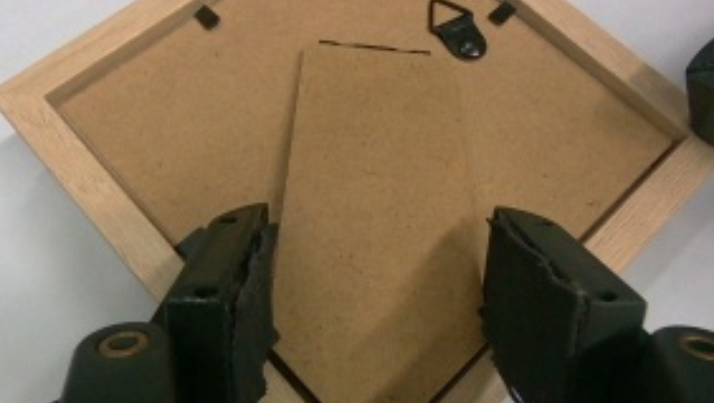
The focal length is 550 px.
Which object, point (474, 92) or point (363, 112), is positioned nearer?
point (363, 112)

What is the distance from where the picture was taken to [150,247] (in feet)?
0.344

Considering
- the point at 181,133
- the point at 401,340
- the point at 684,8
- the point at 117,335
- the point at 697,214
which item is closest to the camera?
the point at 117,335

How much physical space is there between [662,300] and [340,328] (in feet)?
0.323

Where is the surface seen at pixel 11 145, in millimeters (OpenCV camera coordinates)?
(-95, -15, 146)

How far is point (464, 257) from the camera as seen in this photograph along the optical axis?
0.099m

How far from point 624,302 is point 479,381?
0.105 feet

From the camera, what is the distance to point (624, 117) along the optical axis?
131 millimetres

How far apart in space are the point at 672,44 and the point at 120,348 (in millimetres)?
185

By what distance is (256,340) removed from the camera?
3.17 inches

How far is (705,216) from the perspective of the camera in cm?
15.7

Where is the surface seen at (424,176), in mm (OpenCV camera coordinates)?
(13, -5, 105)

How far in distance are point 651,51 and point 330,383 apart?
6.01 inches

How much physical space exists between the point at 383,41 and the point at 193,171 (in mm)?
55

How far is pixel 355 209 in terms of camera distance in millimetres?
100

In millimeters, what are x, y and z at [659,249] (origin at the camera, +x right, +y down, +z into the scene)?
(81, 13, 151)

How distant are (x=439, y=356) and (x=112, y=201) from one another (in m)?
0.071

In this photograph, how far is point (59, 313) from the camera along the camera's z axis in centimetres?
13.0

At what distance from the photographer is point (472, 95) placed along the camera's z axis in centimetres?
13.0

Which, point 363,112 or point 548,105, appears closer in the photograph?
point 363,112

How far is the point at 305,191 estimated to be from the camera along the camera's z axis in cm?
10.1

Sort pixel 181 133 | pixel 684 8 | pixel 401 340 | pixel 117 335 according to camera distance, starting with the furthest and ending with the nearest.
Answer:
pixel 684 8 → pixel 181 133 → pixel 401 340 → pixel 117 335

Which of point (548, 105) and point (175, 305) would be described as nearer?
point (175, 305)
